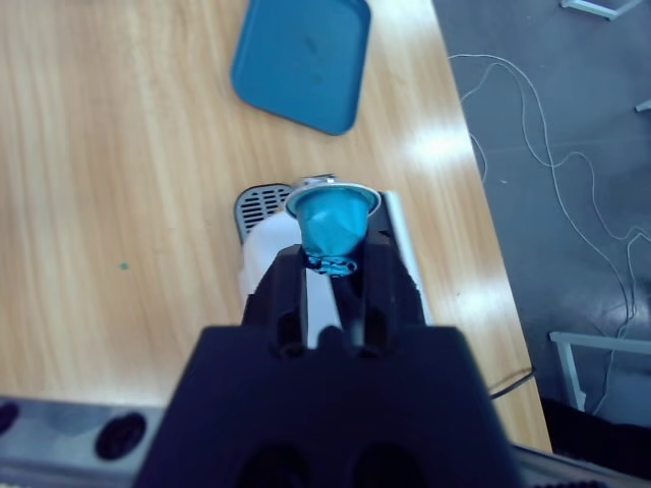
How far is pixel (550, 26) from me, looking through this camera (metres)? That's 1.987 m.
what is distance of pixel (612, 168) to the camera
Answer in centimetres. That's 203.7 cm.
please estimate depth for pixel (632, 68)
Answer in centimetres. 232.4 cm from the camera.
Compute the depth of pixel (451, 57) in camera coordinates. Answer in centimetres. That's 160.0 cm.
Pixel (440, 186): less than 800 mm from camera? Yep.
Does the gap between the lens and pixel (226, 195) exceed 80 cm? Nope.
